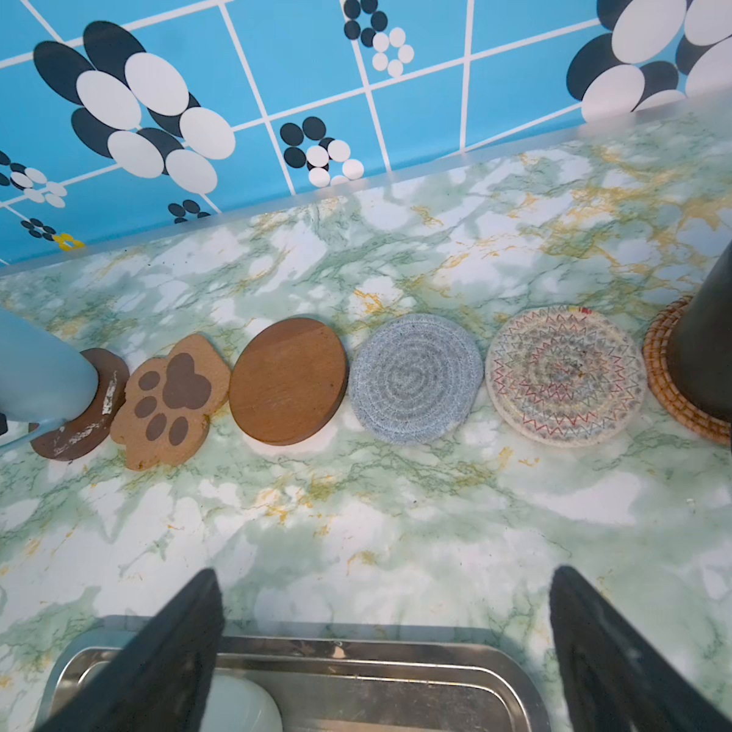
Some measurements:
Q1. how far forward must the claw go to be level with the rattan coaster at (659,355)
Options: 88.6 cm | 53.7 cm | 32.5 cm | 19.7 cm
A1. 19.7 cm

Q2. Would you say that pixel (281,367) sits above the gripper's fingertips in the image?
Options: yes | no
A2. yes

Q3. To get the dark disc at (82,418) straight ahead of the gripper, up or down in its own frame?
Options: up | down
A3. down

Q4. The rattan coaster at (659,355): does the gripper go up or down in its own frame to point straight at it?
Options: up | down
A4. down

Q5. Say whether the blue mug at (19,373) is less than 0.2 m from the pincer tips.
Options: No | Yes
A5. No

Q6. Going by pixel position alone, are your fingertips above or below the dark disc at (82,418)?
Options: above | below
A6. below

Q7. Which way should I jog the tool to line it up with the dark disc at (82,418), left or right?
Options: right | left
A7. left

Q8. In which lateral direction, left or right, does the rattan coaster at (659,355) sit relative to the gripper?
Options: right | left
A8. right

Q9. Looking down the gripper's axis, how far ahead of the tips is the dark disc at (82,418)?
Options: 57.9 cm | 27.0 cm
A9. 27.0 cm

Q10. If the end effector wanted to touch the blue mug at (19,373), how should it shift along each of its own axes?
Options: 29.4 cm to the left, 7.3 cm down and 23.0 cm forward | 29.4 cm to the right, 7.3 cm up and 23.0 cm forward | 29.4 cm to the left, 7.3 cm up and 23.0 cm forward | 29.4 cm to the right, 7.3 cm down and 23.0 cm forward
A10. 29.4 cm to the left, 7.3 cm down and 23.0 cm forward

